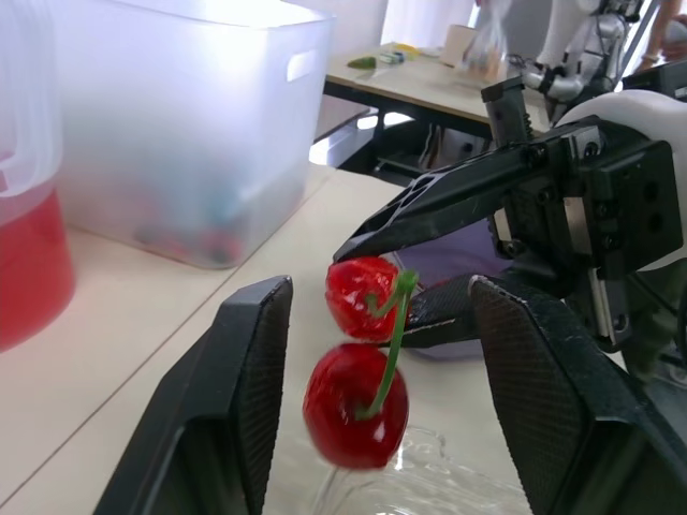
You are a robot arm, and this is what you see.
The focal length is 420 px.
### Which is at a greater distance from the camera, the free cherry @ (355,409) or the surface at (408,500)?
The surface at (408,500) sits farther back.

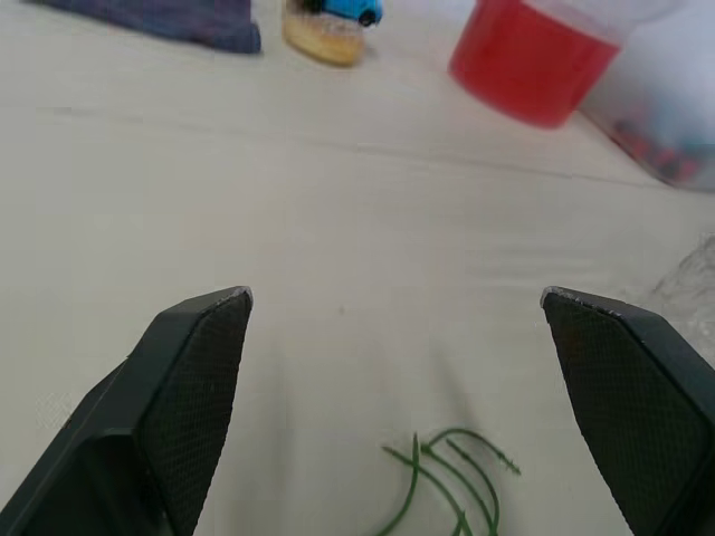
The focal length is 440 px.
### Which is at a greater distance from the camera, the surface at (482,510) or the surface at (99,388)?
The surface at (482,510) sits farther back.

